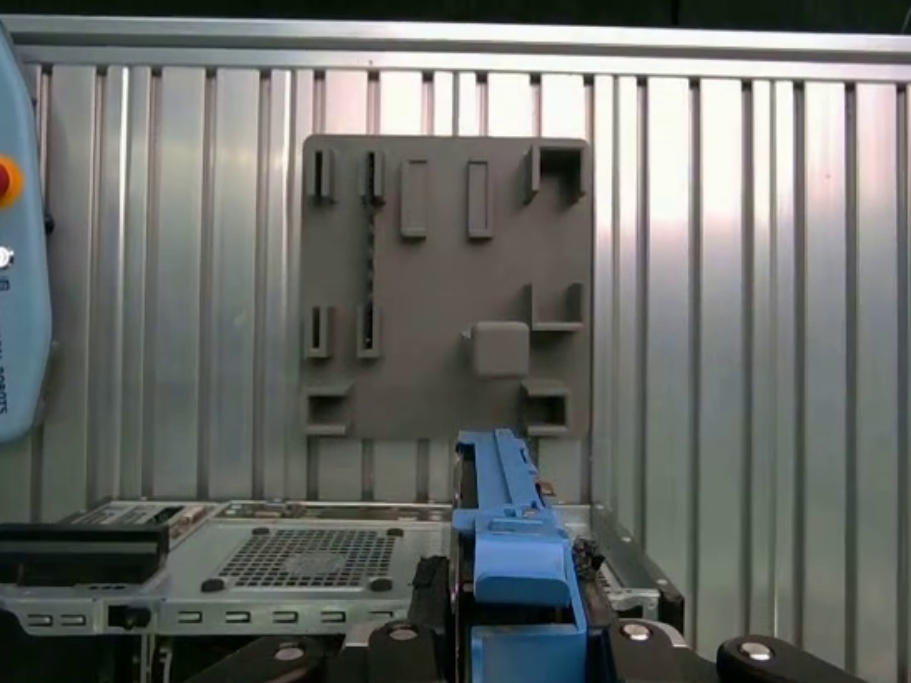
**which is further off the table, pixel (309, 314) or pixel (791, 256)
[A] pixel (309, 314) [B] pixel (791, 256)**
A

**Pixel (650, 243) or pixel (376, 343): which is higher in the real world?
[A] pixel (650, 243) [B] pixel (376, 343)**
B

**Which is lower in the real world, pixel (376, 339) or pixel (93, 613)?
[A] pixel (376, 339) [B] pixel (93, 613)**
A

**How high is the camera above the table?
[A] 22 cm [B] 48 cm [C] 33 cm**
B

